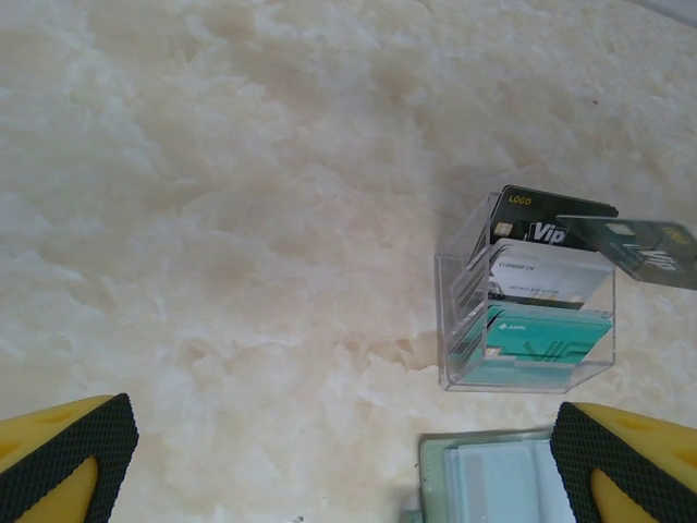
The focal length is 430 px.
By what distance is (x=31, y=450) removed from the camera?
67mm

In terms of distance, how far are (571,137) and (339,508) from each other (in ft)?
1.203

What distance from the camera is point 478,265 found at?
265mm

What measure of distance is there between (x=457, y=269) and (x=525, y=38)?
0.264 meters

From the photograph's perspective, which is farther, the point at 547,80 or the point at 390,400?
the point at 547,80

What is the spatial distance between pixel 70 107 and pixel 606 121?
45.6 cm

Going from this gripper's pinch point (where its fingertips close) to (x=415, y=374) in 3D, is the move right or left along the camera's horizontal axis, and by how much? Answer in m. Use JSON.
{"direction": "right", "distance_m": 0.048}

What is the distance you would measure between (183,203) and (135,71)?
0.099 metres

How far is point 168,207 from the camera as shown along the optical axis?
26.4 cm

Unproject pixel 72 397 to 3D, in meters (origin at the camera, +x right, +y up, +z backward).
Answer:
(-0.140, -0.069, -0.221)

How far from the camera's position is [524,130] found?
1.237 ft

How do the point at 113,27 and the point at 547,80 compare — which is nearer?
the point at 113,27

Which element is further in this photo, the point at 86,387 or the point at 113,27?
the point at 113,27

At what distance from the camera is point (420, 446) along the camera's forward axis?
0.268m

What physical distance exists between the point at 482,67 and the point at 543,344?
0.255 meters

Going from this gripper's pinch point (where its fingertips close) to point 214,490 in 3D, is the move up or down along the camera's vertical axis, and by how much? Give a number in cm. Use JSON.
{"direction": "down", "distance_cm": 8.7}

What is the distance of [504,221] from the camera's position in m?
0.263

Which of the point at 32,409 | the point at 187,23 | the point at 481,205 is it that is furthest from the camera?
the point at 187,23

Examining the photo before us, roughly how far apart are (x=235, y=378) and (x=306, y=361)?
0.043 metres

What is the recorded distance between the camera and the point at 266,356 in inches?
10.12

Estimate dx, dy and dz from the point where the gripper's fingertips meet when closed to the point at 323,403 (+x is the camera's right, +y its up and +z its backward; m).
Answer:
(-0.011, -0.050, -0.166)

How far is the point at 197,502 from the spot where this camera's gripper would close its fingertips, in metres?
0.178

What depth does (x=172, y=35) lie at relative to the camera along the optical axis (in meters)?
0.297

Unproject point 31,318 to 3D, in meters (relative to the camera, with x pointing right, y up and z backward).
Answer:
(-0.165, -0.028, -0.225)

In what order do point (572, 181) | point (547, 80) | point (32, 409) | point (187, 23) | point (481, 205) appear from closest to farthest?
1. point (32, 409)
2. point (481, 205)
3. point (187, 23)
4. point (572, 181)
5. point (547, 80)

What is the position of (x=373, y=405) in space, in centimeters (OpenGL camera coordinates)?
(2.0, -8.8, -26.8)

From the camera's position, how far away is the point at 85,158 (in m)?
0.256
